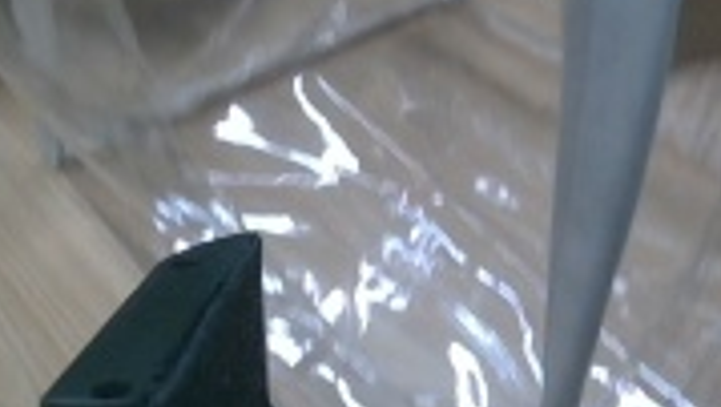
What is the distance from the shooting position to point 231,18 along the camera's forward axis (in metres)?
0.390

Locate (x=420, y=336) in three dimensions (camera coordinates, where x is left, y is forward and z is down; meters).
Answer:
(-0.019, 0.263, 0.040)

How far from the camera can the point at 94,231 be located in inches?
11.75

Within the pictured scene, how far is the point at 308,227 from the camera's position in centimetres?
29.8

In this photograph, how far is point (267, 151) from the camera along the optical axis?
32.7 centimetres

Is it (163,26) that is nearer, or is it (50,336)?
(50,336)

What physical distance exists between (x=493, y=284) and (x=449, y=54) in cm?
12.8

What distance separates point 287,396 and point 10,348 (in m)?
0.083

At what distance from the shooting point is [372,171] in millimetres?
317

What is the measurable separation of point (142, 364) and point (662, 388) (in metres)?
0.208

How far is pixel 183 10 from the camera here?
393 mm

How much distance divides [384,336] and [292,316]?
0.029m

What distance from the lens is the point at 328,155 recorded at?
324mm

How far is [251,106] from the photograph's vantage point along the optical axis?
345 mm

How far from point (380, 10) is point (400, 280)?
0.527 feet

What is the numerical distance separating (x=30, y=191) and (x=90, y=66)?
0.066 meters

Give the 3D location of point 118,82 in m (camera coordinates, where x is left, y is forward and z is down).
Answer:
(0.093, 0.356, -0.047)

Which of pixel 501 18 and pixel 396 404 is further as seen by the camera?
pixel 501 18

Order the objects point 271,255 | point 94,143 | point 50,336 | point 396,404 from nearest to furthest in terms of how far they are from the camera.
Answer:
point 396,404, point 50,336, point 271,255, point 94,143

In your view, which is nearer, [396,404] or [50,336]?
[396,404]

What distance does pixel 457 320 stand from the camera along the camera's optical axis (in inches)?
10.53

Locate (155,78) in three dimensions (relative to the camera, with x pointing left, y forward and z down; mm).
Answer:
(80, 360, -50)

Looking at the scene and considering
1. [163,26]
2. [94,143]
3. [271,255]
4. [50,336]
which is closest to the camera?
[50,336]
